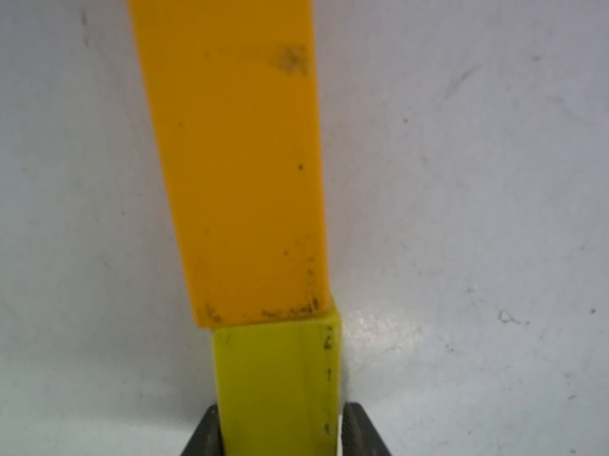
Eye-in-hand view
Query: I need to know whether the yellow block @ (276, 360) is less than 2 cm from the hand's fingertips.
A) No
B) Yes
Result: A) No
